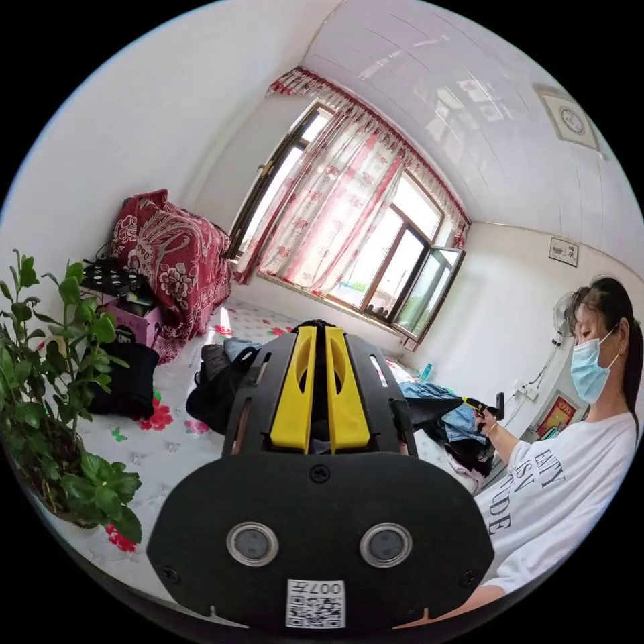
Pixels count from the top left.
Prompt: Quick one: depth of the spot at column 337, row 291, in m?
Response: Somewhere near 2.438 metres.

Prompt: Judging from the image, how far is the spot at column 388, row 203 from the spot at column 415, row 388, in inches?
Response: They're about 79.1 inches apart.

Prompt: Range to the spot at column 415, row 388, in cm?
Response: It's roughly 145.0 centimetres from the lens.

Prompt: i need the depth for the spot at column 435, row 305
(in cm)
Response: That's 260.2 centimetres.

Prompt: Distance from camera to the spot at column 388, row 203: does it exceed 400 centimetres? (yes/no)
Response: No.

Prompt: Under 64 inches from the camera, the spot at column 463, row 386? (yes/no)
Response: No.

